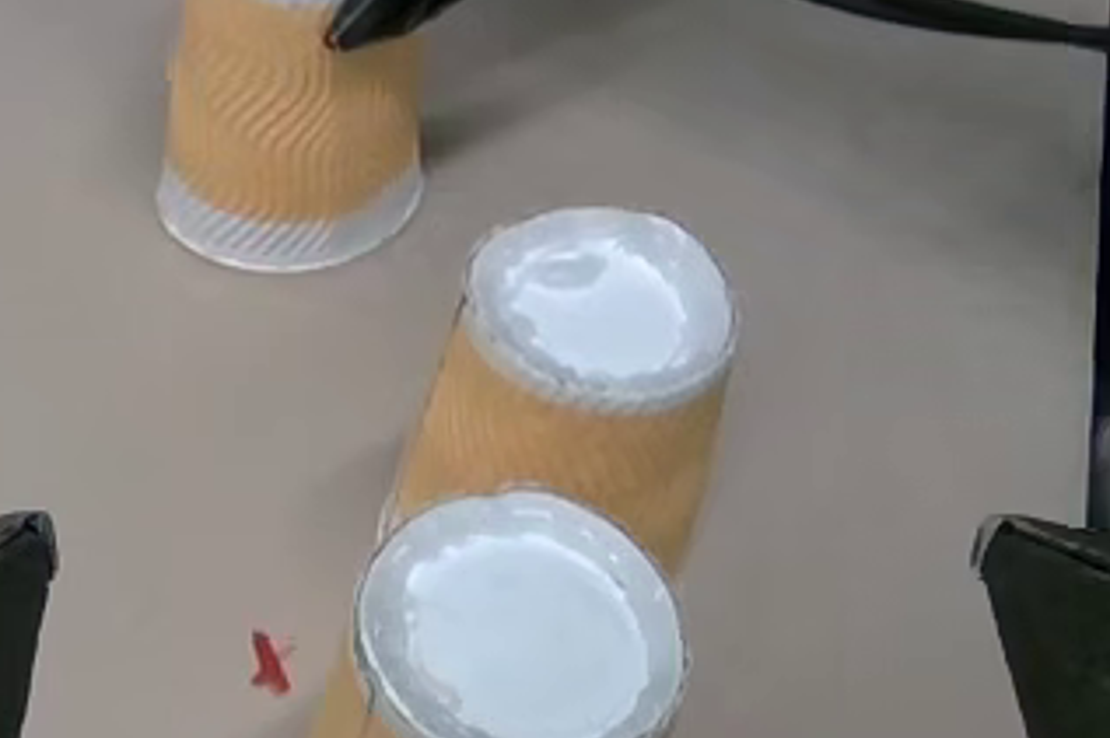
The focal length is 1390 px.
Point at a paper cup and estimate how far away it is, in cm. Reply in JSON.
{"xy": [292, 166], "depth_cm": 34.4}
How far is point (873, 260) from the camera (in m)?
0.387
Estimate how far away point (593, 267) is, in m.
0.262
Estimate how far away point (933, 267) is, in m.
0.388
